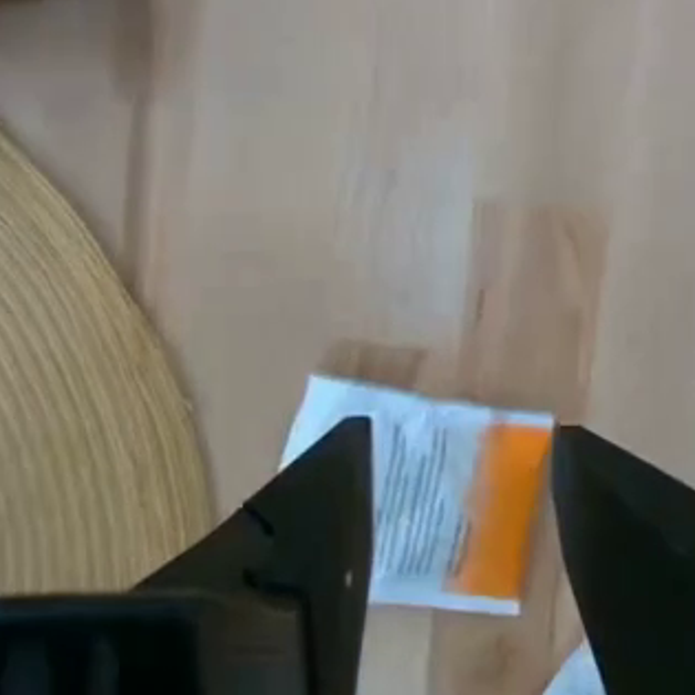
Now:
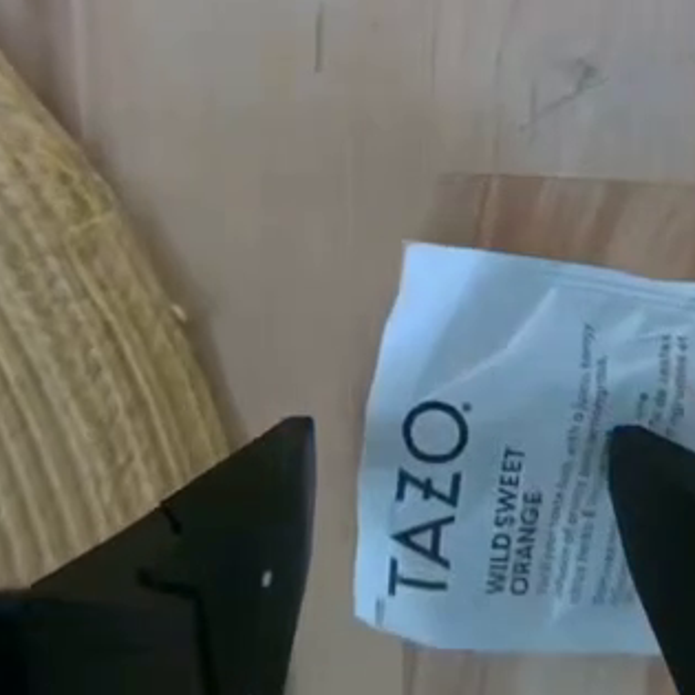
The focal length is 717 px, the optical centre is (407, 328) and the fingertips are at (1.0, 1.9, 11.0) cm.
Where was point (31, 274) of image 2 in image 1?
[110, 378]
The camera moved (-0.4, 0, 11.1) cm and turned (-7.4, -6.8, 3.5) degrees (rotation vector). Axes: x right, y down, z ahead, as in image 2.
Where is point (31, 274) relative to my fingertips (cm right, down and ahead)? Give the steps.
In image 1: (110, 378)
Lens distortion: small
Without the rotation = (110, 378) rotated by (7.4, 6.8, -3.5) degrees = (207, 300)
Parallax in x = 207 − 31 = 176 px
Pixels from centre = 207 − 407 = -200 px
Depth = (focal length × move right − pixels from centre × move ahead) ÷ parallax = (717 × (-0.4) − (-200) × 11.1) ÷ 176 = (-286.8 − (-2220)) ÷ 176 = 1933.2 ÷ 176 = 11.0 cm
Right of the camera = (x − centre x) × depth ÷ focal length = (31 − 407) × 11.0 ÷ 717 = -5.8 cm
Down from the camera = (y − centre y) × depth ÷ focal length = (274 − 328) × 11.0 ÷ 717 = -0.8 cm
From the fingertips = (right, down, depth) − fingertips = (-5.8, -0.8, 11.0) − (1.0, 1.9, 11.0) = (-6.8, -2.7, 0.0) cm
If I closed now, would that point be between the fingertips? no
